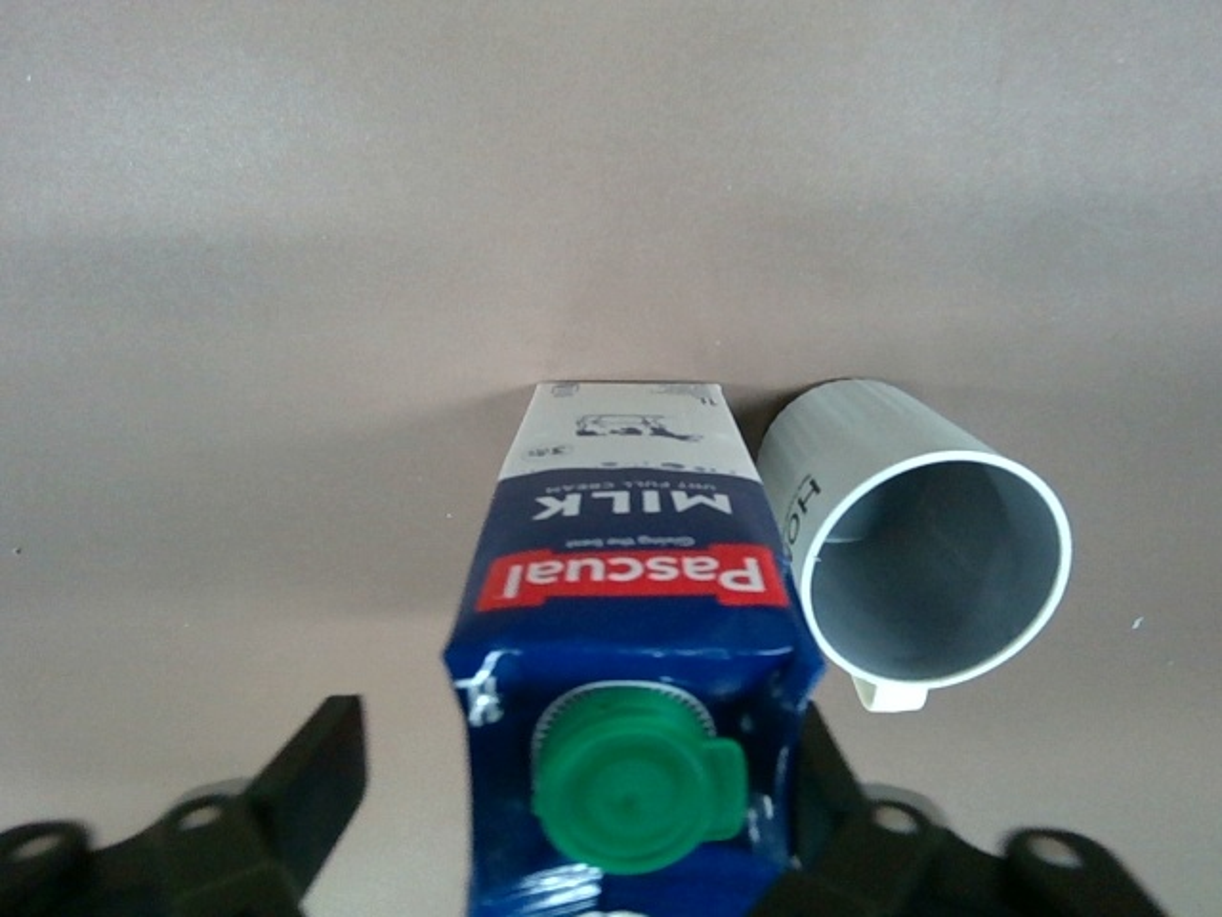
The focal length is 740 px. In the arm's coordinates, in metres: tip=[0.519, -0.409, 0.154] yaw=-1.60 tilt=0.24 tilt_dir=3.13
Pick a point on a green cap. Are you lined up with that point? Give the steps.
Green cap: pixel (638, 784)
Spot straight below the gripper: (570, 746)
Offset right in the picture ≈ 0.014 m
Offset up in the picture ≈ 0.023 m, after correcting for the viewing angle (in raw pixels, the point is below the landing spot)
Picture right, in the arm's axes = (cos(yaw), sin(yaw)) = (cos(-1.60), sin(-1.60)) = (-0.029, -1.000)
Picture up, in the arm's axes = (-sin(yaw), cos(yaw)) = (1.000, -0.029)
Move = offset right · picture right + offset up · picture up = 0.014 · (-0.029, -1.000) + 0.023 · (1.000, -0.029) = (0.023, -0.015) m
New position = tip + move = (0.519, -0.409) + (0.023, -0.015) = (0.542, -0.424) m
Distance to move = √(0.023² + (-0.015)²) = 0.027 m
Lined up (within 0.02 m)? 0.027 ≥ 0.02, so no
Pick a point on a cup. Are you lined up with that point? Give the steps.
Cup: pixel (927, 543)
Spot straight below the gripper: (570, 746)
Offset right in the picture ≈ 0.140 m
Offset up in the picture ≈ -0.019 m, after correcting for the viewing angle (in raw pixels, the point is above the landing spot)
Picture right, in the arm's axes = (cos(yaw), sin(yaw)) = (cos(-1.60), sin(-1.60)) = (-0.029, -1.000)
Picture up, in the arm's axes = (-sin(yaw), cos(yaw)) = (1.000, -0.029)
Move = offset right · picture right + offset up · picture up = 0.140 · (-0.029, -1.000) + (-0.019) · (1.000, -0.029) = (-0.023, -0.139) m
New position = tip + move = (0.519, -0.409) + (-0.023, -0.139) = (0.496, -0.548) m
Distance to move = √((-0.023)² + (-0.139)²) = 0.141 m
Lined up (within 0.02 m)? 0.141 ≥ 0.02, so no
